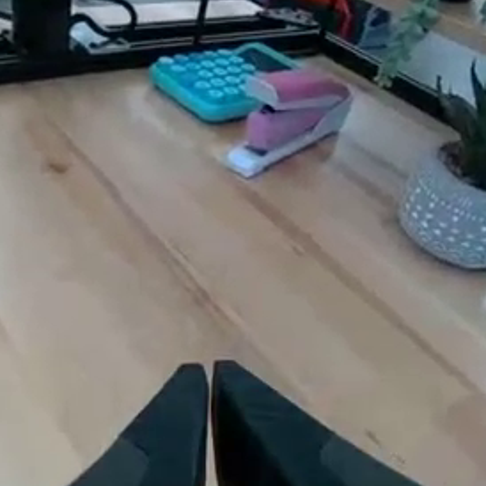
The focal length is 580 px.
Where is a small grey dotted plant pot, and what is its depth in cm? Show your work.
Location: (469, 224)
Edges: (448, 260), (478, 188)
Span in the image = √((478 − 448)² + (260 − 188)²) = 78 px
Physical span ≈ 5.5 cm
Distance = focal length × physical span / span in the image = 580 × 5.5 / 78 = 40.9 cm
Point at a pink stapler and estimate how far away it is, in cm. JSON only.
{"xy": [307, 100], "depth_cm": 48.2}
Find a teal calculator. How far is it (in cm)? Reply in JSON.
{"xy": [201, 77], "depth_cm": 55.9}
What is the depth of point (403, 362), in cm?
34.7
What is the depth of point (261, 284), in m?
0.38
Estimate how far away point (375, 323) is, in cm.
36.9
